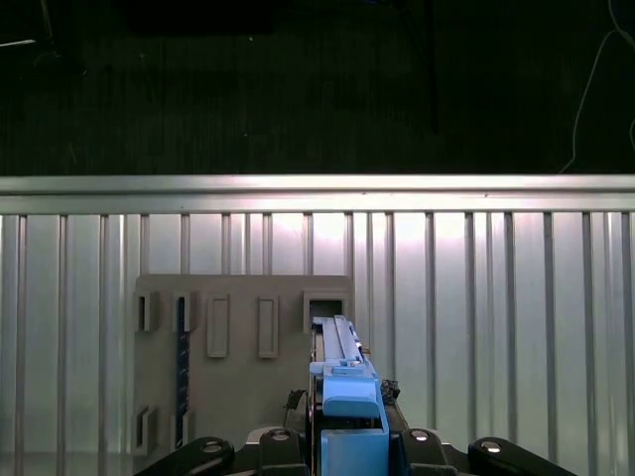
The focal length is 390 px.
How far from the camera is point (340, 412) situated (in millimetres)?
118

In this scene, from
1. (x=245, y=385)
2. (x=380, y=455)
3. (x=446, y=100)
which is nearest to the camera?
(x=380, y=455)

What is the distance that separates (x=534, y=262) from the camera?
15.18 inches

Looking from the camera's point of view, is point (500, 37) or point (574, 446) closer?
point (574, 446)

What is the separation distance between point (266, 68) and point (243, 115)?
0.531ft

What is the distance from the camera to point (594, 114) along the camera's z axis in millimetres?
1230

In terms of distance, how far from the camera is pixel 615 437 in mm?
379

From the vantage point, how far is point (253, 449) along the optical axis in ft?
0.344

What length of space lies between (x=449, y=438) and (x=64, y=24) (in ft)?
4.886

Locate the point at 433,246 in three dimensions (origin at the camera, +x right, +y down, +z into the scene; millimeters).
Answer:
(113, 4, 385)

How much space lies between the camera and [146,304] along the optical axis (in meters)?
0.347

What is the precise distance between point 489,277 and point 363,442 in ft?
1.038

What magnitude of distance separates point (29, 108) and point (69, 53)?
211mm

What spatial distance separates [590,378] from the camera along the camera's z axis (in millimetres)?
381

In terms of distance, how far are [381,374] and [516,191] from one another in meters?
0.224

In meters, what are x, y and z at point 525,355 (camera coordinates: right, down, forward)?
(0.203, 0.111, 0.381)

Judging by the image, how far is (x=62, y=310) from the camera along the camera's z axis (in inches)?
14.72

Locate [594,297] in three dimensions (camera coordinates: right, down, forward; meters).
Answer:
(0.274, 0.054, 0.384)

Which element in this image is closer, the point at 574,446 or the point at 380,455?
the point at 380,455

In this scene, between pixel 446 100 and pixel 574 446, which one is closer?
pixel 574 446

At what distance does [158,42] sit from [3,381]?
1131 mm

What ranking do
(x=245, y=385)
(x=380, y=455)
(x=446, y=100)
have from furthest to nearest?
(x=446, y=100) > (x=245, y=385) > (x=380, y=455)

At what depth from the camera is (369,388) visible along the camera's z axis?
0.407 ft
